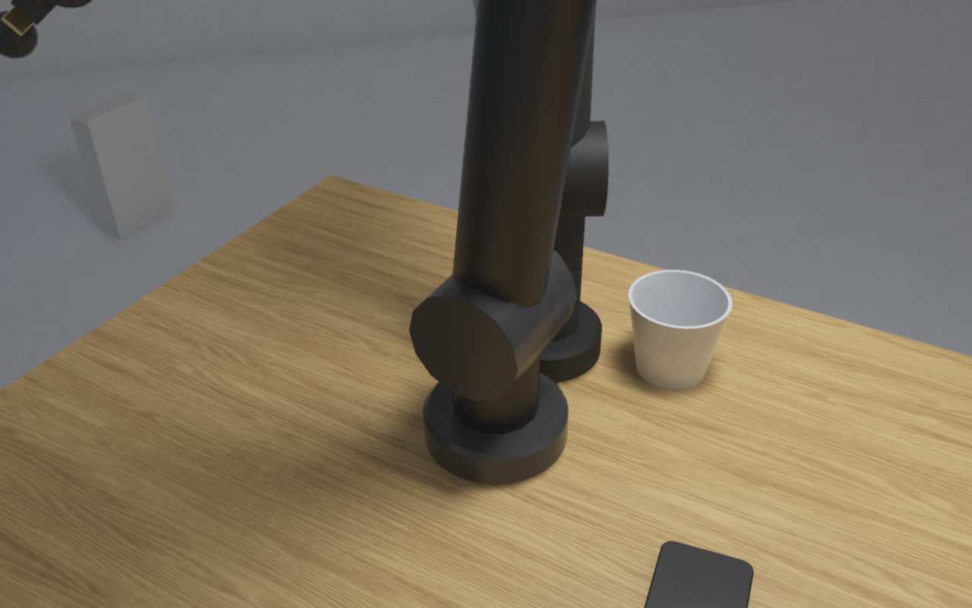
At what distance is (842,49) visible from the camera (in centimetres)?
360.1

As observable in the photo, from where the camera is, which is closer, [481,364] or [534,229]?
[534,229]

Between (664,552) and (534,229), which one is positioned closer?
(534,229)

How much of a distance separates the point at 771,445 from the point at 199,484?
483 mm

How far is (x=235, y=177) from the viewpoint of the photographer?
109.39 inches

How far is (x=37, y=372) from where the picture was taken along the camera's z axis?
34.54 inches

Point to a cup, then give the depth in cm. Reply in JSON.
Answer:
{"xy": [674, 345], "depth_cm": 80.4}

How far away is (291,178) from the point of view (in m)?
2.770

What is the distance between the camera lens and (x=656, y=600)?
648 millimetres

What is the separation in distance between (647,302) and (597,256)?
0.583 ft

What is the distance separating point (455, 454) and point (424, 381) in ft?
0.435

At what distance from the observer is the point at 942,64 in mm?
3463

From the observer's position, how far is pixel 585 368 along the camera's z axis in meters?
0.855

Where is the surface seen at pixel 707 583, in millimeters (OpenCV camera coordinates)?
(159, 201, 659)

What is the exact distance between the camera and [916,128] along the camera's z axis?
118.32 inches

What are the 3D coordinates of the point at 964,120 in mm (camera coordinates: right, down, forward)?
(1595, -611, 3049)

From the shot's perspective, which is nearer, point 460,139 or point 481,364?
point 481,364

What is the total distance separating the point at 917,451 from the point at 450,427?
0.397 m
